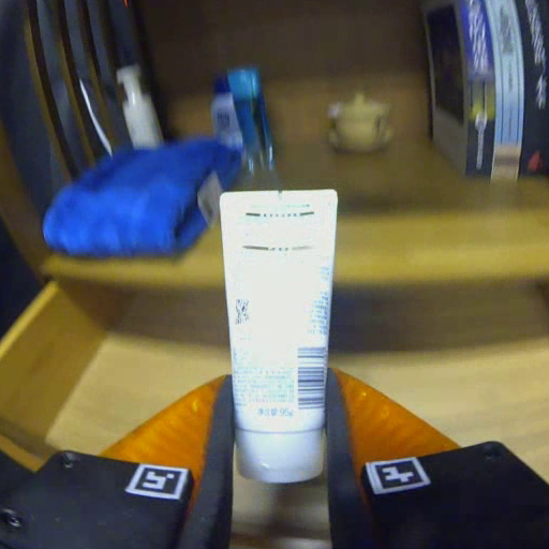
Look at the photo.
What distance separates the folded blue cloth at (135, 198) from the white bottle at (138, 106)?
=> 20.8 centimetres
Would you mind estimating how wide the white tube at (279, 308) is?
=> 3.4 centimetres
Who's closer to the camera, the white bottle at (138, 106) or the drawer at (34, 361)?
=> the drawer
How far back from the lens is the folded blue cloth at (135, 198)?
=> 30.8 centimetres
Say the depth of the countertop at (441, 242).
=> 28.2 centimetres
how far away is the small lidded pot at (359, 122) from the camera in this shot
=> 45.6 centimetres
